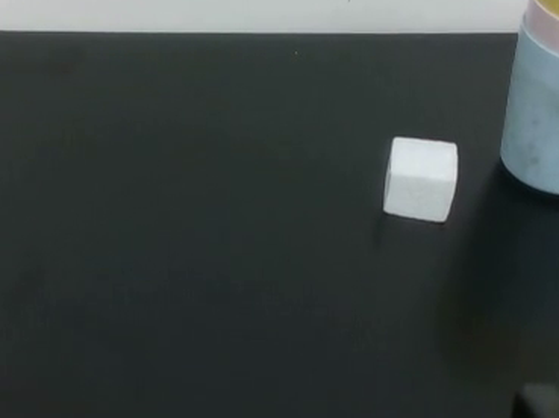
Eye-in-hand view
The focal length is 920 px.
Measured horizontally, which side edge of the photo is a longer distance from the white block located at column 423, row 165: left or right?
left

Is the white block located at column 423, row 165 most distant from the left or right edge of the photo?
left

